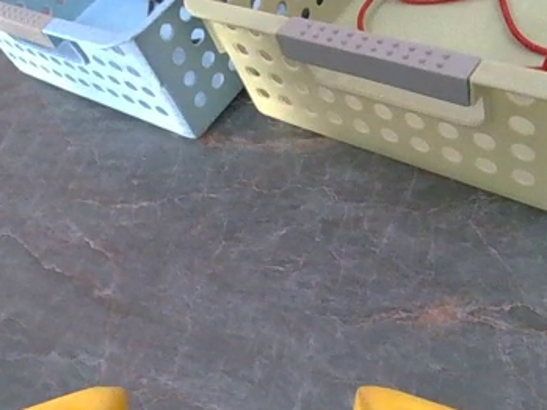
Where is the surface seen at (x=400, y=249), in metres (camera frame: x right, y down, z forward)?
(0.053, 0.019, 0.264)

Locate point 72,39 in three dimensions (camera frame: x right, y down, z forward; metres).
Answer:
(-0.097, -0.079, 0.287)

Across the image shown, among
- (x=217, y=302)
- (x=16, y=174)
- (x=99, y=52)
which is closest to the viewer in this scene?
(x=217, y=302)

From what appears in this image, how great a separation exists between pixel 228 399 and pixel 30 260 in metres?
0.148

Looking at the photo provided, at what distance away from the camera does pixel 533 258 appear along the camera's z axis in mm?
243

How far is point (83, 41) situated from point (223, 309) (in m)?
0.141

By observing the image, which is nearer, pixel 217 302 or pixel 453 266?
pixel 453 266

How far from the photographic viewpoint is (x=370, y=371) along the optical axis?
237 mm

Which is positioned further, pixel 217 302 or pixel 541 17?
pixel 541 17

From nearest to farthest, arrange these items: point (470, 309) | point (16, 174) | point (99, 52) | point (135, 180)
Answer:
point (470, 309), point (99, 52), point (135, 180), point (16, 174)

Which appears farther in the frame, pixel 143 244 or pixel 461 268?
pixel 143 244

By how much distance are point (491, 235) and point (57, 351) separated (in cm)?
20.2

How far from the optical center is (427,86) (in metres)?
0.209

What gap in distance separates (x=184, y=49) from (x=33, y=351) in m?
0.165

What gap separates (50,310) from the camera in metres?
0.302

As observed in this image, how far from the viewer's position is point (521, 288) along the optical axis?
9.37 inches

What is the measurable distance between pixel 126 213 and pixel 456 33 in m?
0.199

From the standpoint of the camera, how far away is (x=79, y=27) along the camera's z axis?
0.290 m

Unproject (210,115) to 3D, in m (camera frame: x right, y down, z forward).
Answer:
(-0.035, -0.050, 0.338)

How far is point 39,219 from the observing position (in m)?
0.344

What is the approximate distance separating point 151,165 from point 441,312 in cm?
17.9

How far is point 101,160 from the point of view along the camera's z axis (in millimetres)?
358

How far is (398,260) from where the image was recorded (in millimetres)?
261
